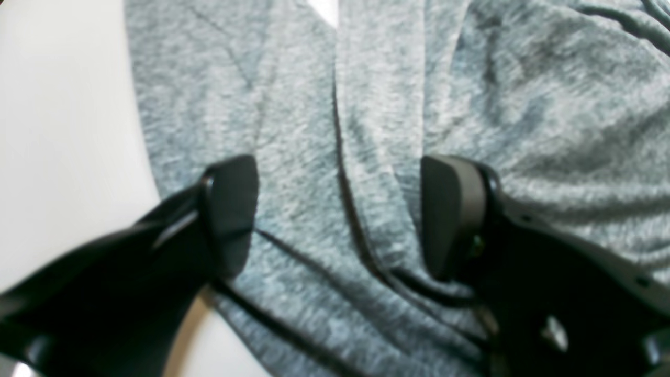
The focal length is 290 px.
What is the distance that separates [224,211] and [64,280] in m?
0.039

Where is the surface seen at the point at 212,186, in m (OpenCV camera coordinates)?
(-0.034, -0.001, 0.076)

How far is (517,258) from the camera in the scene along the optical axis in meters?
0.068

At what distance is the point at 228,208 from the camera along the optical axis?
8.4 cm

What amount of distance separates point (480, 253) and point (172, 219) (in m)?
0.081

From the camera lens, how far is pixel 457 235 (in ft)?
0.250

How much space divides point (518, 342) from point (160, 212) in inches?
3.70

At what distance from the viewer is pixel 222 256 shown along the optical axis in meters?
0.081

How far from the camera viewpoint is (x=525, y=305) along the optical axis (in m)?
0.067

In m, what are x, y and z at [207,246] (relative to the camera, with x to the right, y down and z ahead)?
(-0.036, 0.015, 0.077)

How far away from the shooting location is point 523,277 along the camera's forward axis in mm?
67

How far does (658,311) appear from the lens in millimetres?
43

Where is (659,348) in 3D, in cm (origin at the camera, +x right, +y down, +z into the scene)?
(4.8, 2.4, 4.1)

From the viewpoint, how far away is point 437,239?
86 millimetres

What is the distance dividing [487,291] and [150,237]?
85 mm

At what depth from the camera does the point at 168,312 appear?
66 millimetres

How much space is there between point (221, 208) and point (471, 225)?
6.8 centimetres
